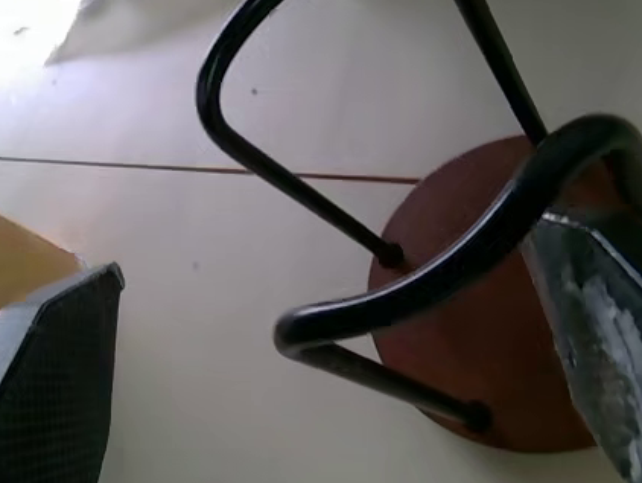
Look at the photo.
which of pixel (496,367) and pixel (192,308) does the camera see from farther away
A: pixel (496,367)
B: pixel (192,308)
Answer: B
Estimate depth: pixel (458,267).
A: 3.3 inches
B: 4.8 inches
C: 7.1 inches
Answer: A
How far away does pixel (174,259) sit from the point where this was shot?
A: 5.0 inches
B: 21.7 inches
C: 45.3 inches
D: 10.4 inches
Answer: D
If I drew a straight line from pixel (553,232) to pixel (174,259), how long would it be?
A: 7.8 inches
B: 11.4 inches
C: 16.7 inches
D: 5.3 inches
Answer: A
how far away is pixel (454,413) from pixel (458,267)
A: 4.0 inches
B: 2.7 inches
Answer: A
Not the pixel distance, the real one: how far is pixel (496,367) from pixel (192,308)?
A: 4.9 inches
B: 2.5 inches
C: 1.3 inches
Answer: A
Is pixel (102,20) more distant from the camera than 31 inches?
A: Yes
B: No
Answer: B
